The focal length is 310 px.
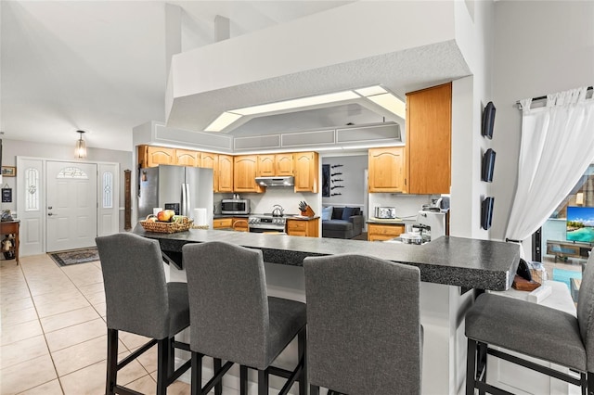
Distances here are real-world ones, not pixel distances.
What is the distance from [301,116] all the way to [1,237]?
6.54 metres

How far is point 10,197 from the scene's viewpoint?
255 inches

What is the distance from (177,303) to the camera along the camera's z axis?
1.78 meters

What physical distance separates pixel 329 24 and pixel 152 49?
2.19 metres

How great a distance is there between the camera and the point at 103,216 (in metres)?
7.90

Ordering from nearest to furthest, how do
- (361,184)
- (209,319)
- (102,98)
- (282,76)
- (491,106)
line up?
(209,319)
(282,76)
(491,106)
(102,98)
(361,184)

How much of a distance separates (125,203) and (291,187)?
494 centimetres

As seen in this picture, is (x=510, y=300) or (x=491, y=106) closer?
(x=510, y=300)

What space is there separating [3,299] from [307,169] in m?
4.77

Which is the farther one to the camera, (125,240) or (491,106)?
(491,106)

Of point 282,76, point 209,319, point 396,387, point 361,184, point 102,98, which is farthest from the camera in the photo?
point 361,184

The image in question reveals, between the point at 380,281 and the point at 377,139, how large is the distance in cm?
418

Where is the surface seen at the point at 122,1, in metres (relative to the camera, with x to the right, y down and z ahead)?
(-1.33, -1.50, 2.36)

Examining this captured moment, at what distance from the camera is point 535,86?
2.79 m

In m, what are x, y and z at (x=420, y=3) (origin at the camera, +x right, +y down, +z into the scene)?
(0.64, -1.00, 1.58)

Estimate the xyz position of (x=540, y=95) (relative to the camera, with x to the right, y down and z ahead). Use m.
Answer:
(2.19, -0.91, 2.76)

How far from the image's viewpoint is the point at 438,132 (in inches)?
85.4

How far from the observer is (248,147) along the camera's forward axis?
20.1 ft

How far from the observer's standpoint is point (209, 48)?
7.45ft

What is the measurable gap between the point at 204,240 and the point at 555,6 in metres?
3.51

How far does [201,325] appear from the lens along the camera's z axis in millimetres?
1441

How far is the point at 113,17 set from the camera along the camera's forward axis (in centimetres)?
255
